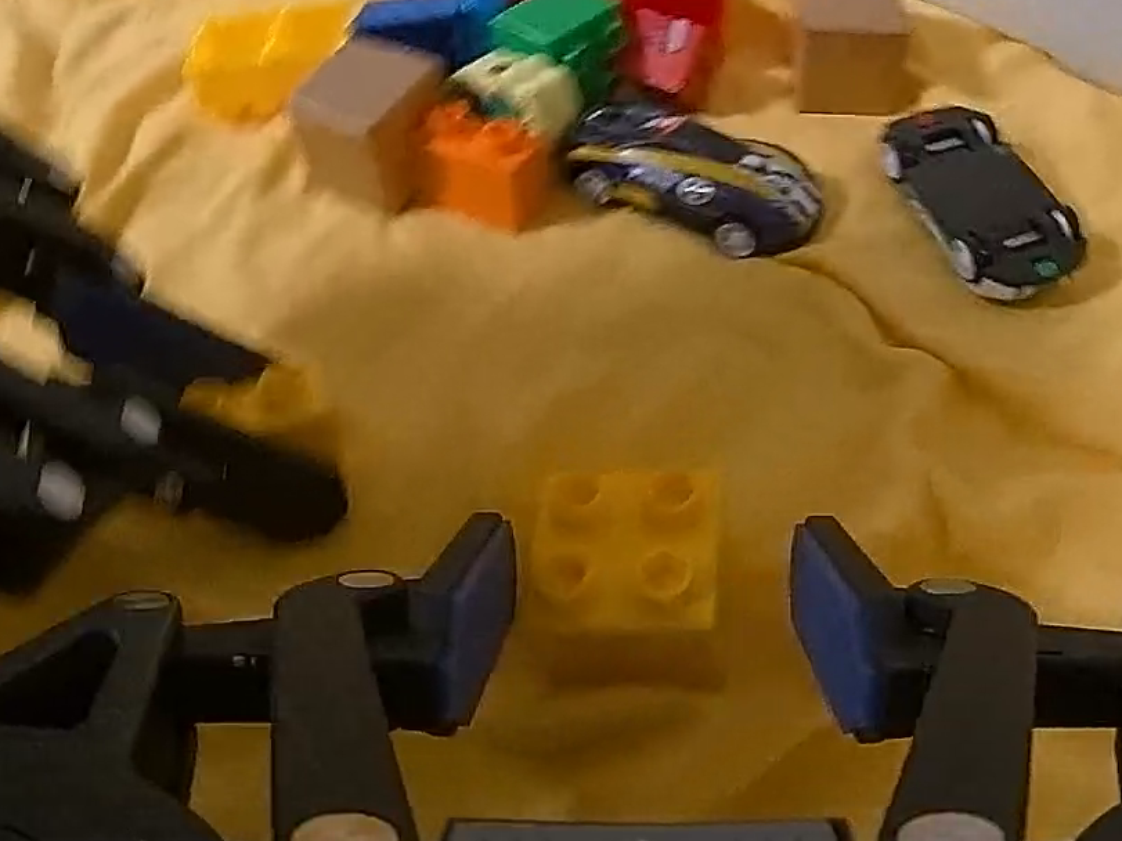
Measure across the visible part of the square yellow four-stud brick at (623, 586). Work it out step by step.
Real size: about 3.7 cm
Edges: (623, 469), (623, 685)
Size in pixels = 685 - 469 = 216 px
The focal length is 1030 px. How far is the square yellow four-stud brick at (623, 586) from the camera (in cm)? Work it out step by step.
Distance = focal length * real size / size in pixels = 1030 * 3.7 / 216 = 17.6 cm
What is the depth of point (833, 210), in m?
0.250
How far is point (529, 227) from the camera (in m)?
0.247
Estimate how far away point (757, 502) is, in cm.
19.0
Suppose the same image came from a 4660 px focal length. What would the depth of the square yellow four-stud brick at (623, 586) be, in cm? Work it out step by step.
Distance = focal length * real size / size in pixels = 4660 * 3.7 / 216 = 79.8 cm
